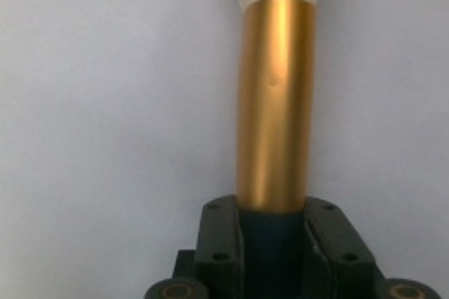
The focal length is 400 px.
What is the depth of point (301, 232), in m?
0.081
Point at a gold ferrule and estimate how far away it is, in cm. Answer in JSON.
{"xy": [277, 52], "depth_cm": 7.3}
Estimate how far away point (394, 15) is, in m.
0.102
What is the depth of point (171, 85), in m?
0.107
